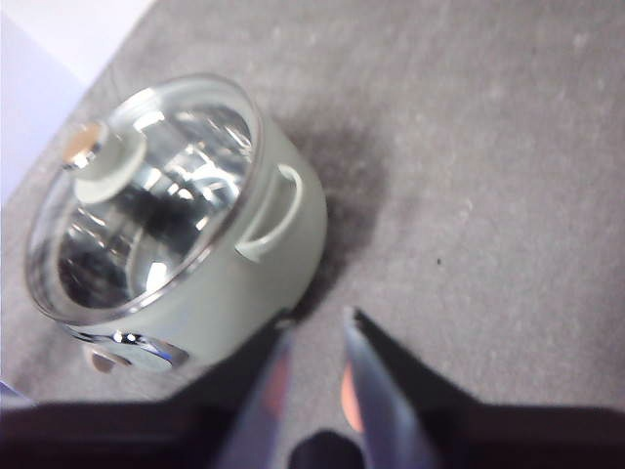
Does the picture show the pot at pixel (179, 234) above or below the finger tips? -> Above
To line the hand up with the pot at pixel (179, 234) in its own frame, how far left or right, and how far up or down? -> 15.1 centimeters left, 10.0 centimeters down
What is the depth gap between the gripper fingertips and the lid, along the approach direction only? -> About 31.4 centimeters
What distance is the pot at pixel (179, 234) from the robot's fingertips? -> About 37.3 centimeters
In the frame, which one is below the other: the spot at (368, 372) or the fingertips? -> The spot at (368, 372)
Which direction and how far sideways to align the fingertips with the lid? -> 16.6 centimeters left
